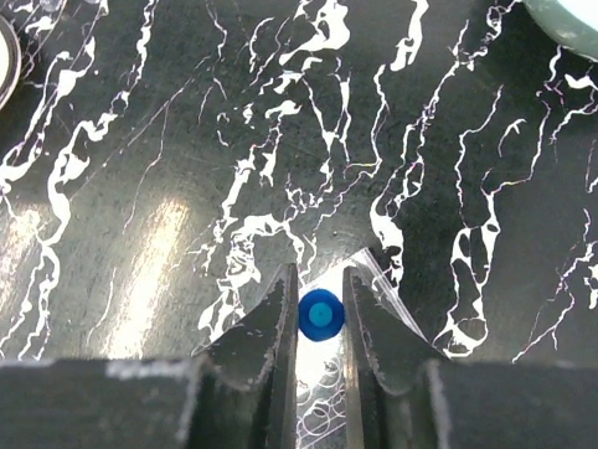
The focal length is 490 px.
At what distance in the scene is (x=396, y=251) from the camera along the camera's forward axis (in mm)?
300

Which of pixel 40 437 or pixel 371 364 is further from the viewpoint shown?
pixel 371 364

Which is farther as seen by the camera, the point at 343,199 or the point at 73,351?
the point at 73,351

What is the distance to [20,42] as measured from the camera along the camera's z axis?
355 millimetres

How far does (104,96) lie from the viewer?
1.117ft

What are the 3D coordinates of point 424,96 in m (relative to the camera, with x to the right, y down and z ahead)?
(0.081, -0.082, 0.305)

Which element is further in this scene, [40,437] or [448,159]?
[448,159]

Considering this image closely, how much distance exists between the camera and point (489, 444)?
0.109 feet

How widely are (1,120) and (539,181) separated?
36.6 cm

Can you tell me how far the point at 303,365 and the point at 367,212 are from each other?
4.02 inches

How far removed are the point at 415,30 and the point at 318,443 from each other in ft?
0.875

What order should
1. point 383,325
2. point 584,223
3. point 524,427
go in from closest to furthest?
point 524,427 < point 383,325 < point 584,223

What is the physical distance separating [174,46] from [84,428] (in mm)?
339

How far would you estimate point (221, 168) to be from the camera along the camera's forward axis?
322 millimetres

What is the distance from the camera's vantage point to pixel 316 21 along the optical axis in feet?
1.051

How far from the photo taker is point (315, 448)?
0.968 ft

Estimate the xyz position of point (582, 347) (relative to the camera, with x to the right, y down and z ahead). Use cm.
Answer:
(16.7, 7.3, 27.7)

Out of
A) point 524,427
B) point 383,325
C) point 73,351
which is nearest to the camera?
point 524,427

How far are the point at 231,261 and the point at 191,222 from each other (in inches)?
1.46

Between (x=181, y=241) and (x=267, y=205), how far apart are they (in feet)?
0.201

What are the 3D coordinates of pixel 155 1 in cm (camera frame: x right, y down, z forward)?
(-10.0, -15.6, 34.0)

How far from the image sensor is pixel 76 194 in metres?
0.338

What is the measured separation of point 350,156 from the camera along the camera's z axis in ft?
1.014
